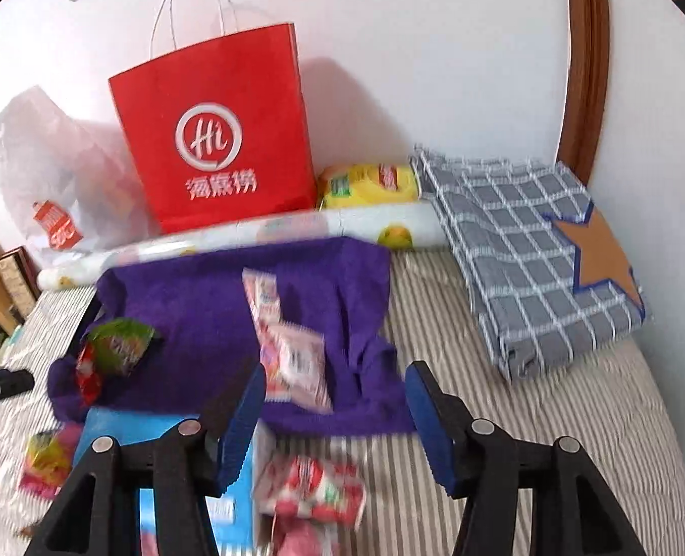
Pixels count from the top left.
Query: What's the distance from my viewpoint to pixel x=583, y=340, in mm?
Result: 231
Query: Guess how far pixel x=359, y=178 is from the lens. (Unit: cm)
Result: 42.3
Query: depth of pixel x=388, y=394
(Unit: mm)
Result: 206
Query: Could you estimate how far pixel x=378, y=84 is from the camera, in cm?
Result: 39.1
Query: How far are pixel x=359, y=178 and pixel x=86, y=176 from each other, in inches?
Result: 15.4
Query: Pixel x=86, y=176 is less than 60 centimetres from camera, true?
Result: yes
